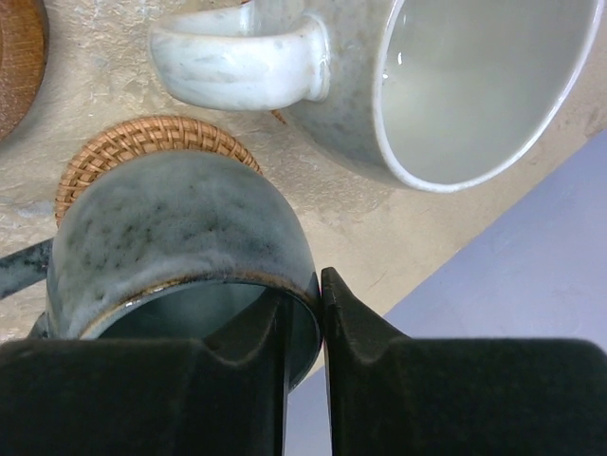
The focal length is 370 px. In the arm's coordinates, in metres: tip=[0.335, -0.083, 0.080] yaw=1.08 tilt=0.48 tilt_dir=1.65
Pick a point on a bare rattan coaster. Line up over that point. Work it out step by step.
Bare rattan coaster: at (136, 138)
Where the gripper would land: (255, 191)
Error right in the picture: about -0.050 m
Error up in the picture: about 0.040 m
Picture right, in the arm's axes = (cos(yaw), sin(yaw)) = (cos(1.08), sin(1.08)) = (0.471, 0.882)
Picture up, in the arm's axes = (-sin(yaw), cos(yaw)) = (-0.882, 0.471)
Move = error right * picture right + error up * picture up = -0.050 * (0.471, 0.882) + 0.040 * (-0.882, 0.471) = (-0.059, -0.025) m
Goal = tip + move = (0.335, -0.083) + (-0.059, -0.025) = (0.276, -0.108) m
Distance to move = sqrt((-0.059)^2 + (-0.025)^2) = 0.064 m
Lined up before moving (within 0.02 m)? 0.064 >= 0.02, so no
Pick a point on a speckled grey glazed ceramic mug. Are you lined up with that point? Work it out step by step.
Speckled grey glazed ceramic mug: at (422, 94)
Where the gripper would land: (255, 191)
Error right in the picture: about 0.070 m
Error up in the picture: about 0.053 m
Picture right, in the arm's axes = (cos(yaw), sin(yaw)) = (cos(1.08), sin(1.08)) = (0.471, 0.882)
Picture up, in the arm's axes = (-sin(yaw), cos(yaw)) = (-0.882, 0.471)
Move = error right * picture right + error up * picture up = 0.070 * (0.471, 0.882) + 0.053 * (-0.882, 0.471) = (-0.014, 0.087) m
Goal = tip + move = (0.335, -0.083) + (-0.014, 0.087) = (0.321, 0.004) m
Distance to move = sqrt((-0.014)^2 + 0.087^2) = 0.088 m
Lined up (within 0.02 m)? 0.088 >= 0.02, so no
